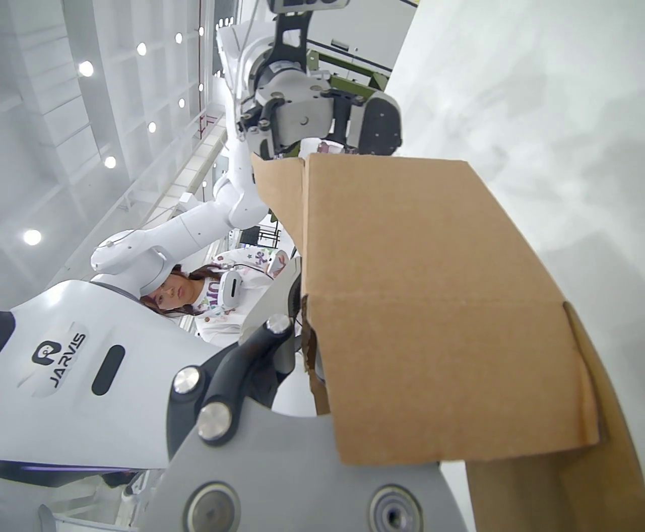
- How far is point (527, 80) to the carton located at (428, 313), in inches? Reply in plain English.
- It's about 10.5 inches.
- Distance of the carton located at (428, 313) from the lens, in inches? Reply in plain English.
- Close to 2.6 inches.
- Does point (519, 252) fall at a range of less than 1 inch from the camera?
- no
- Give the depth of point (439, 347) relative to the camera. Report lengths in inches. Reply in plain English.
- Maybe 2.3 inches.
- What's the camera's distance to point (527, 80), in inches? Reply in plain English.
- Maybe 7.8 inches.
